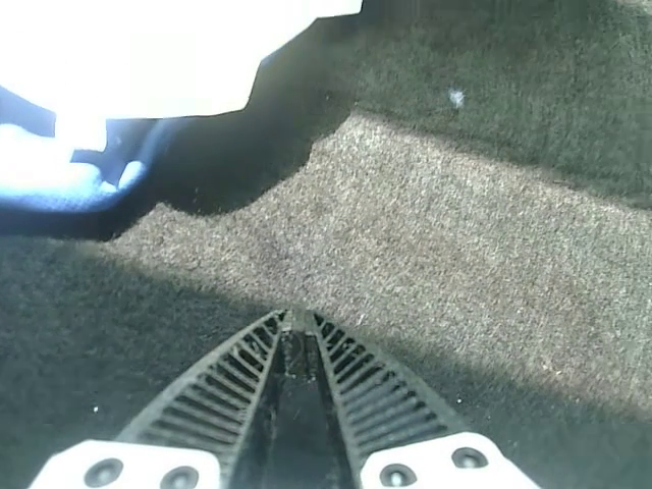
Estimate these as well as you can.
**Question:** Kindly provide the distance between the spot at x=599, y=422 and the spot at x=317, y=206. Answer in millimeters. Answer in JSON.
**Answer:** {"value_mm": 127}

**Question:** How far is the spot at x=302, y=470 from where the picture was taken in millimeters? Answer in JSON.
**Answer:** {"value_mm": 142}

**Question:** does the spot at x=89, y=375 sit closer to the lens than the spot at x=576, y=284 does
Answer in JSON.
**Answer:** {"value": true}

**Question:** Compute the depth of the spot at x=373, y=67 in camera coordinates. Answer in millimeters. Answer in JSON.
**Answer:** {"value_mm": 182}

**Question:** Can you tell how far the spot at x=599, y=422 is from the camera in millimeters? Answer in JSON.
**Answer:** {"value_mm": 166}

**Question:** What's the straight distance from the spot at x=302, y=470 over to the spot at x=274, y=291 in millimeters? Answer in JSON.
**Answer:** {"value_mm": 55}

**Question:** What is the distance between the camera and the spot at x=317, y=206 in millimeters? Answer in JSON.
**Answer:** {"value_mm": 164}

